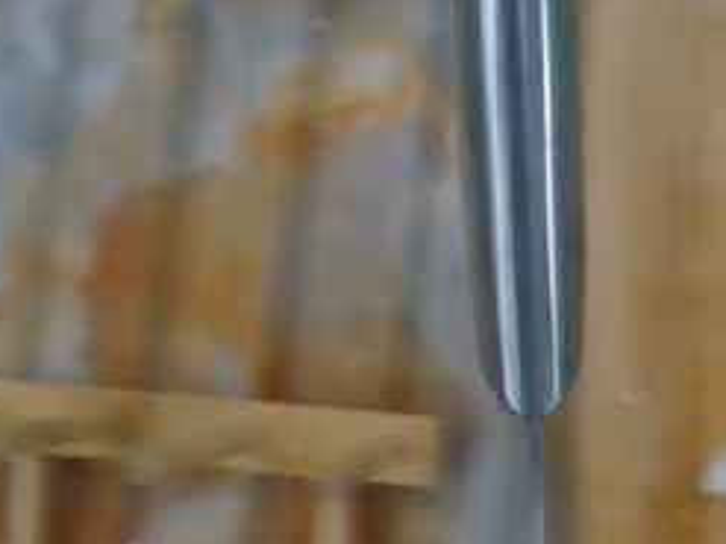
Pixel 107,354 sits 44.4 cm from the camera.
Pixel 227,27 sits 44.3 cm from the camera.
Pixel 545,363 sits 16.0 cm from the camera.
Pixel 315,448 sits 41.6 cm from the camera.
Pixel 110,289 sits 44.5 cm from the camera.
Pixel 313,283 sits 43.3 cm from the camera.
